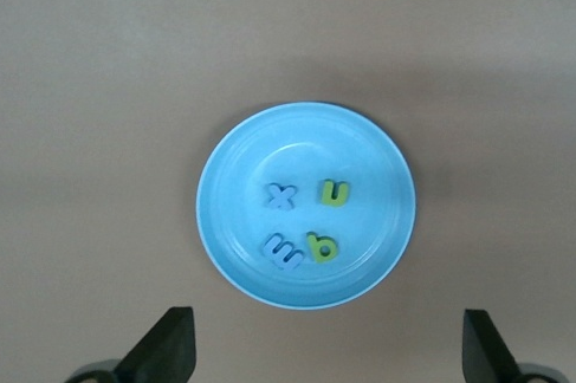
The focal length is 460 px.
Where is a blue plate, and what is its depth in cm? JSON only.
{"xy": [308, 201], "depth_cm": 44.0}
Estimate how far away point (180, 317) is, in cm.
13.9
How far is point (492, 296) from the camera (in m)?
0.490
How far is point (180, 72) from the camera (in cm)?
40.6
